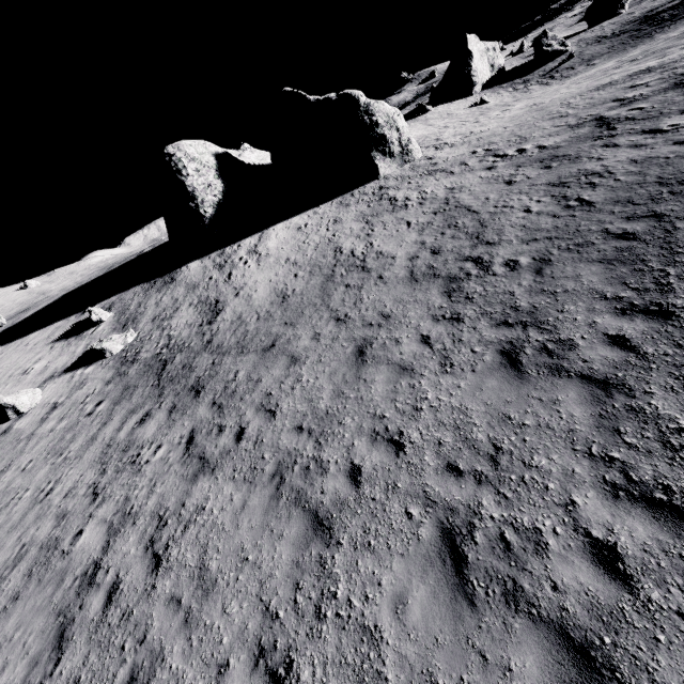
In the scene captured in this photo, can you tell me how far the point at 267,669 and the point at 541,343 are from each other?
769cm

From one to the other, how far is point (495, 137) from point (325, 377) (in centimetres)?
2126

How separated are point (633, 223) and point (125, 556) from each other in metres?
15.3

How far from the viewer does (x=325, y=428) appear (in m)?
8.45

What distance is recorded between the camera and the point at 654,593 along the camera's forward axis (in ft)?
12.9

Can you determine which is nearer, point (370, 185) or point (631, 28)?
point (370, 185)

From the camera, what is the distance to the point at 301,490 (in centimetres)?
732

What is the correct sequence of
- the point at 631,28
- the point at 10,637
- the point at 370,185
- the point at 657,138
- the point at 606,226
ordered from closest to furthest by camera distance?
1. the point at 10,637
2. the point at 606,226
3. the point at 657,138
4. the point at 370,185
5. the point at 631,28

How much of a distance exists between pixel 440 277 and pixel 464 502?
768 centimetres

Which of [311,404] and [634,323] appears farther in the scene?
[311,404]

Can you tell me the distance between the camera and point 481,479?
5.84m

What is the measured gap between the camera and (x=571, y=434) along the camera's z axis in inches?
226

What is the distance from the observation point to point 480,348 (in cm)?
823

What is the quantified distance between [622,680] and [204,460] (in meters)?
8.92

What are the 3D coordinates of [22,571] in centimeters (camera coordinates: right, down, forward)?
(-828, 595, 888)

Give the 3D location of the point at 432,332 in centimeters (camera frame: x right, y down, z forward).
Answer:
(250, -25, 946)

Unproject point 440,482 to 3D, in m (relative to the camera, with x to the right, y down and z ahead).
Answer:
(1.77, 2.52, 6.12)

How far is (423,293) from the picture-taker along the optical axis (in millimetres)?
11195

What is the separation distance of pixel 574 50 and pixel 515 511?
2740 inches

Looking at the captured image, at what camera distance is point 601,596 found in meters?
4.11

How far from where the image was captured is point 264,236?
23.4 metres

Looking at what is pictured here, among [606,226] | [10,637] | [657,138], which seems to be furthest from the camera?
[657,138]

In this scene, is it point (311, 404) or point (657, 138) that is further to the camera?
point (657, 138)
